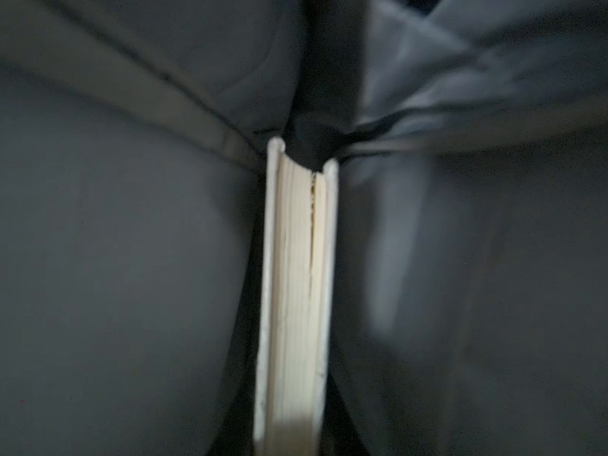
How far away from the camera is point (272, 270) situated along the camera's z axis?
0.061 metres

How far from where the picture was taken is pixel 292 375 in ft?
0.213

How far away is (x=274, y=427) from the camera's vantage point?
0.204 ft

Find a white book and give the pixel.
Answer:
(295, 276)

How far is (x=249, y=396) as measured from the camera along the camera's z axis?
6.8 centimetres

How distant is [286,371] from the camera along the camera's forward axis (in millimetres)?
65

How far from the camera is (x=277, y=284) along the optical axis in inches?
2.45
